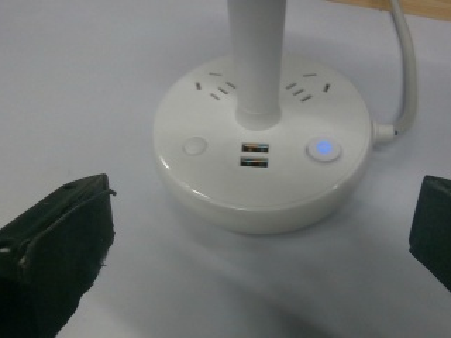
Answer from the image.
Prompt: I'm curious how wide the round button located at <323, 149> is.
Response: Close to 15mm.

